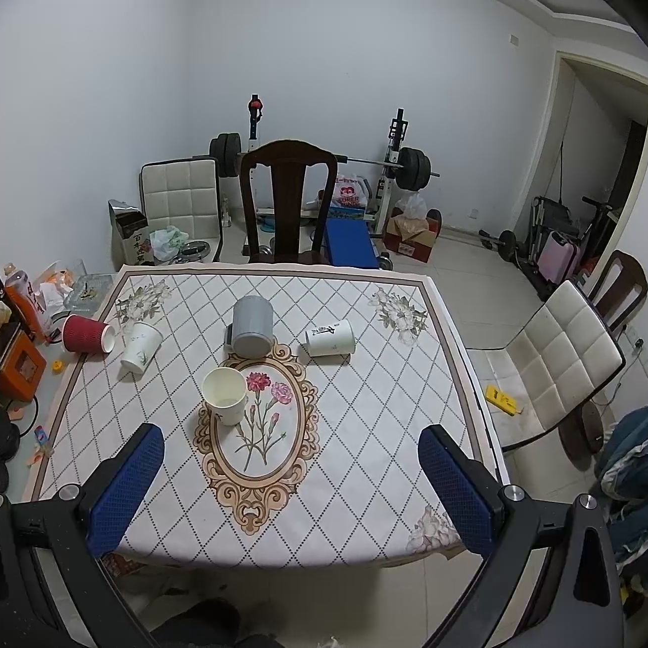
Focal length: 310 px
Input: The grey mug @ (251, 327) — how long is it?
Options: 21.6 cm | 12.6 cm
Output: 12.6 cm
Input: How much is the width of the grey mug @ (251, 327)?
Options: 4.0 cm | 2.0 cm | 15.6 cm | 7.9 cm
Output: 7.9 cm
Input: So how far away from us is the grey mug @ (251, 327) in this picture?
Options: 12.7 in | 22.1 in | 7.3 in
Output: 22.1 in
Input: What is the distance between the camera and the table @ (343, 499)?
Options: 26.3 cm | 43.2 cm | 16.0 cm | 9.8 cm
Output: 43.2 cm
